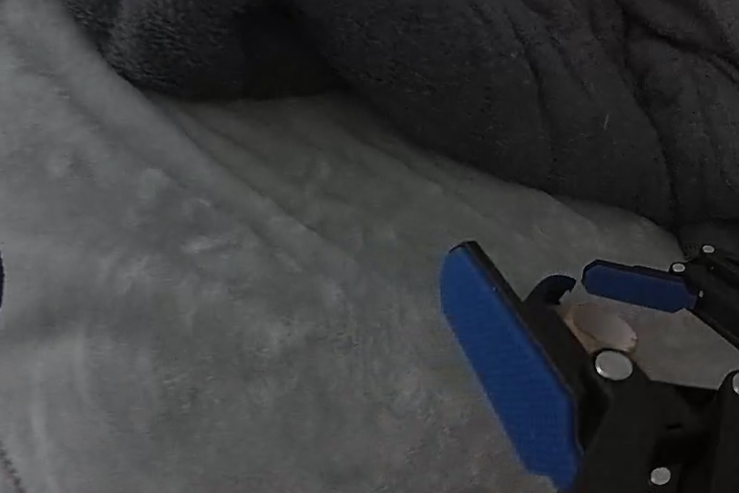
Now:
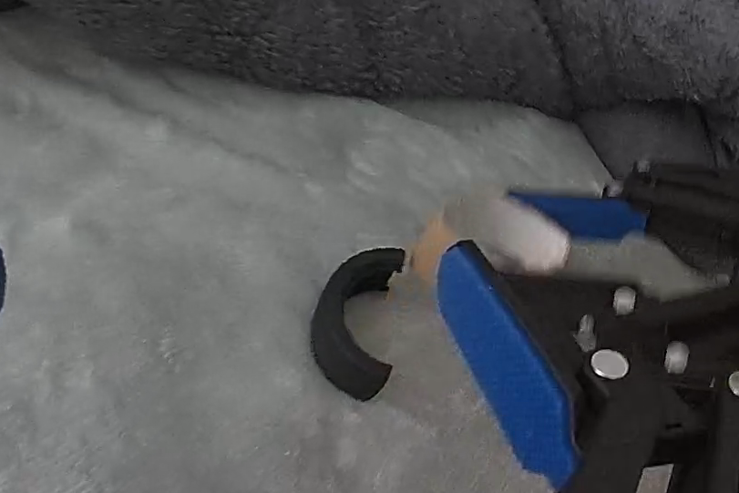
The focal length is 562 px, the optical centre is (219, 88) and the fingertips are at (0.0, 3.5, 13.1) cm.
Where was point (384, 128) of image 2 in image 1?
[555, 213]
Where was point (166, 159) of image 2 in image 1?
[441, 206]
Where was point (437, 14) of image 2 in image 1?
[598, 141]
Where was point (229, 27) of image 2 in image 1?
[484, 132]
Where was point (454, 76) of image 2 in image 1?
[601, 185]
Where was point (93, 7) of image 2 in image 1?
[417, 106]
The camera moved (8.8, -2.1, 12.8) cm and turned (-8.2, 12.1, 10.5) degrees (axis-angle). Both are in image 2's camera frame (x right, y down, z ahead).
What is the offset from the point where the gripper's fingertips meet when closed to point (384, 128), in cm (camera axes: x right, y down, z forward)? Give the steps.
Match in image 1: (555, 213)
Lens distortion: too large to triangulate
Depth by eye ~ 26.0 cm
Right of the camera ~ 7.9 cm
Down from the camera ~ 2.0 cm
Offset = (right, down, depth) - fingertips = (7.9, 2.0, 26.0) - (0.0, 3.5, 13.1) = (7.9, -1.5, 12.9) cm
Between the fingers? no
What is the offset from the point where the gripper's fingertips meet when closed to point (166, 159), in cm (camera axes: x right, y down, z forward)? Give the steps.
Match in image 1: (441, 206)
Lens distortion: too large to triangulate
Depth by eye ~ 20.7 cm
Right of the camera = (x - centre x) * depth / focal length = (166 - 219) * 20.7 / 562 = -2.0 cm
Down from the camera = (y - centre y) * depth / focal length = (159 - 88) * 20.7 / 562 = 2.6 cm
Offset = (right, down, depth) - fingertips = (-2.0, 2.6, 20.7) - (0.0, 3.5, 13.1) = (-2.0, -0.9, 7.6) cm
Between the fingers? no
